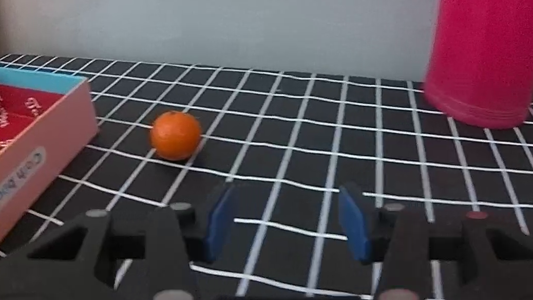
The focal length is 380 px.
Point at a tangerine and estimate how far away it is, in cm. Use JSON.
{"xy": [175, 132], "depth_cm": 30.0}
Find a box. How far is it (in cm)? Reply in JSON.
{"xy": [64, 120], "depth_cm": 28.7}
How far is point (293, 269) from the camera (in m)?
0.223
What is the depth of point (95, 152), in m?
0.318
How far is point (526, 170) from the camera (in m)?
0.305
